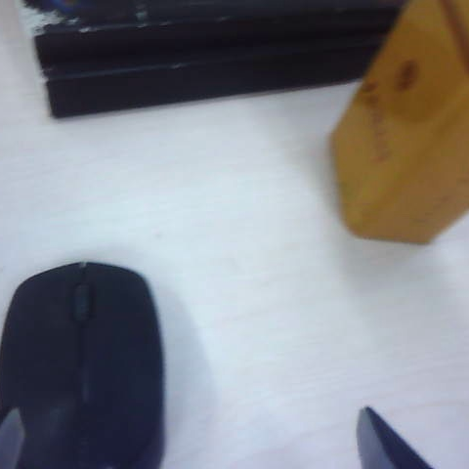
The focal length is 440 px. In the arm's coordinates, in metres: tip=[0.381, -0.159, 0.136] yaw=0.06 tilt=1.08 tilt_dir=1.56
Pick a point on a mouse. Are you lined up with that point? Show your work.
Mouse: at (82, 357)
Spot straight below the gripper: (167, 460)
Offset right in the image ≈ -0.035 m
Offset up in the image ≈ 0.030 m
Image right, in the arm's axes = (cos(yaw), sin(yaw)) = (cos(0.06), sin(0.06)) = (0.998, 0.060)
Image up, in the arm's axes = (-sin(yaw), cos(yaw)) = (-0.060, 0.998)
Move = offset right × image right + offset up × image up = -0.035 × (0.998, 0.060) + 0.030 × (-0.060, 0.998) = (-0.037, 0.028) m
Goal = tip + move = (0.381, -0.159) + (-0.037, 0.028) = (0.344, -0.131) m
Distance to move = √((-0.037)² + 0.028²) = 0.046 m
Lined up (within 0.02 m)? 0.046 ≥ 0.02, so no
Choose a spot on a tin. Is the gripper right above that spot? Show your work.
Tin: at (427, 147)
Spot straight below the gripper: (167, 460)
Offset right in the image ≈ 0.098 m
Offset up in the image ≈ 0.120 m
Image right, in the arm's axes = (cos(yaw), sin(yaw)) = (cos(0.06), sin(0.06)) = (0.998, 0.060)
Image up, in the arm's axes = (-sin(yaw), cos(yaw)) = (-0.060, 0.998)
Move = offset right × image right + offset up × image up = 0.098 × (0.998, 0.060) + 0.120 × (-0.060, 0.998) = (0.091, 0.126) m
Goal = tip + move = (0.381, -0.159) + (0.091, 0.126) = (0.472, -0.033) m
Distance to move = √(0.091² + 0.126²) = 0.155 m
Lined up (within 0.02 m)? 0.155 ≥ 0.02, so no
